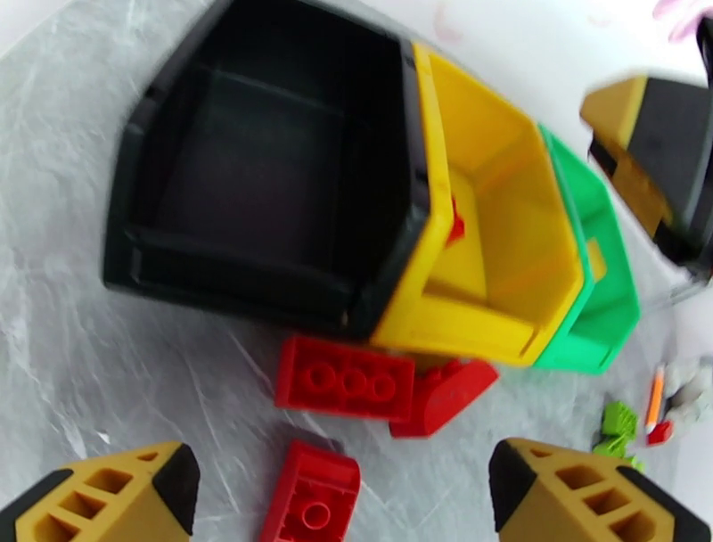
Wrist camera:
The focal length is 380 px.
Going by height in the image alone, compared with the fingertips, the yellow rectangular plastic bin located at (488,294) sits higher.
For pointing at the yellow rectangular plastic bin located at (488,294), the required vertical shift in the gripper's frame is down.
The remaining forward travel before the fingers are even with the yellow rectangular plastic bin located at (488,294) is 161 millimetres.
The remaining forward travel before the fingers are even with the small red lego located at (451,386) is 75 millimetres.
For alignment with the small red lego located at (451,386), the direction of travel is right.
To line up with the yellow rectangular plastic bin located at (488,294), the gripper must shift right.
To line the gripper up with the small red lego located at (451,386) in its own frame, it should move 51 millimetres to the right and 45 millimetres down.
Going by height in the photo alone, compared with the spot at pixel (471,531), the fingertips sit higher.
